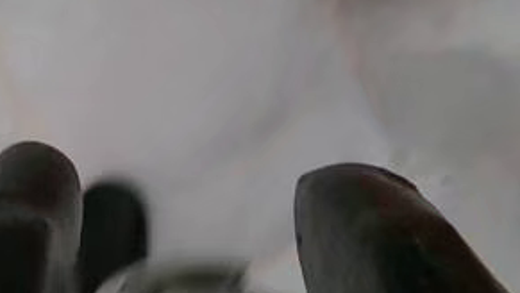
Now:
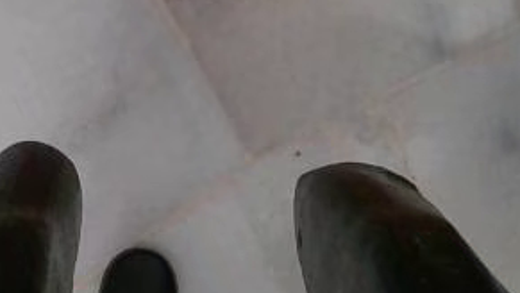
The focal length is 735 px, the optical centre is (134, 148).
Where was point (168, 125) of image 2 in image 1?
[327, 138]
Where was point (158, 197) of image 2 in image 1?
hidden
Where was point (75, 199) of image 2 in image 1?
on the gripper
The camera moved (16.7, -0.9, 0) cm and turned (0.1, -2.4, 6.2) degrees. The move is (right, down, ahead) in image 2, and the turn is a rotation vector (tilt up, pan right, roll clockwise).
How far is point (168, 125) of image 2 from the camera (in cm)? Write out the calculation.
In image 1: (327, 138)
Lens distortion: small
With the camera's turn undone = (327, 138) rotated by (-0.1, 2.4, -6.2) degrees = (358, 116)
Disparity in x = 358 − 168 = 190 px
Pixels from centre = 358 − 134 = 224 px
Depth = (focal length × move right − pixels from centre × move ahead) / disparity = (735 × 16.7 − 224 × 0) / 190 = (12274.5 − 0) / 190 = 12274.5 / 190 = 64.6 cm
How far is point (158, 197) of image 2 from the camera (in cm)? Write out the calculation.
In image 1: hidden, so can't triangulate
Depth ≈ 64.7 cm
